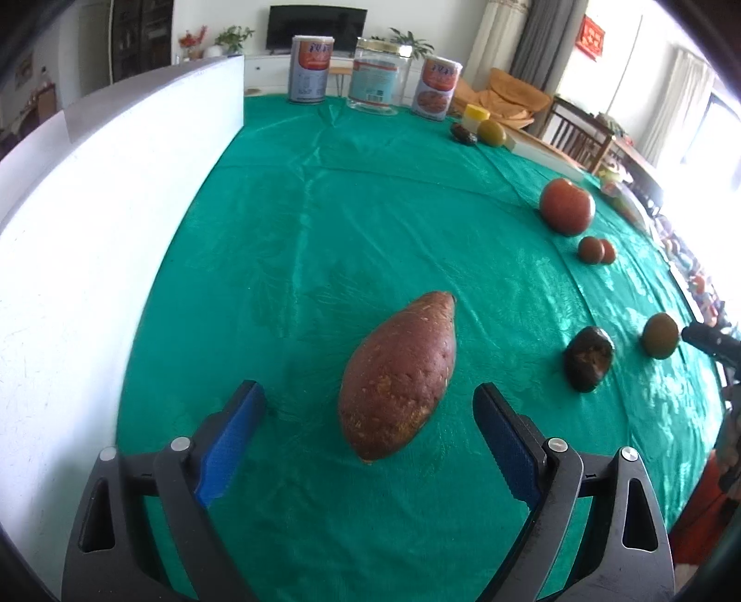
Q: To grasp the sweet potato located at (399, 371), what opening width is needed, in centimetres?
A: 4 centimetres.
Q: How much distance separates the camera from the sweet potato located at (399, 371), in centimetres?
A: 10 centimetres.
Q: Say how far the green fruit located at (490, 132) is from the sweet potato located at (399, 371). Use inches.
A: 18 inches.
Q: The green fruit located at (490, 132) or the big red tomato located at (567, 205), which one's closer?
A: The big red tomato.
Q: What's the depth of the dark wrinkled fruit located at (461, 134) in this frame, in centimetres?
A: 35 centimetres.
